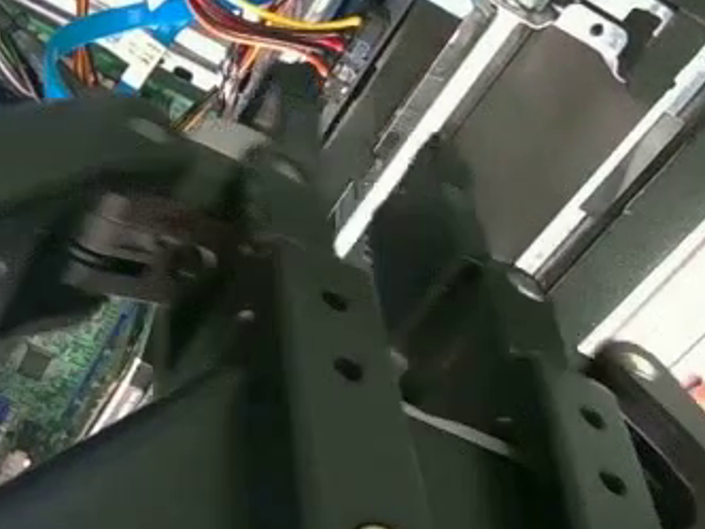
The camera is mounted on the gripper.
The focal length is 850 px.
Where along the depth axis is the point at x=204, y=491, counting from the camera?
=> Approximately 71 millimeters.
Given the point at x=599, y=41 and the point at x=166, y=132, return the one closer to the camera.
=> The point at x=166, y=132.
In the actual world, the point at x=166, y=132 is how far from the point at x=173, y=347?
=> Approximately 28 millimeters.
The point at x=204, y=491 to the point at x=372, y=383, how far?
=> Approximately 19 millimeters.
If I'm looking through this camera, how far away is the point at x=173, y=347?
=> Approximately 106 millimeters.
